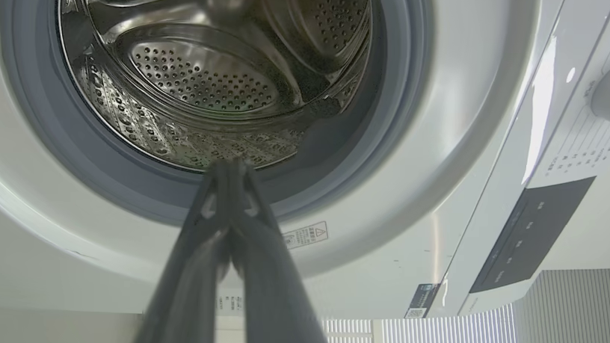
What is the true 3D distance from point (341, 292) to point (534, 165), in millimeters? Roughly is fine. about 231mm
How far does point (564, 49) lie from the point of view of this shot, in millimeters? Roughly is fine. about 303mm
Depth estimate for point (185, 28), please. Measure in millimeters. Roughly is fine. about 629mm
Which is closest to the camera between point (534, 165) and point (336, 278)? point (534, 165)
What's the 3D distance point (336, 278) to point (543, 195), in millimeters? Roughly is fine. about 220mm
is point (48, 334) more distant from the lens than point (543, 195)
(yes/no) yes
So how far away from us is point (341, 292) in this picture, in millimeters? Roughly is fine. about 444mm
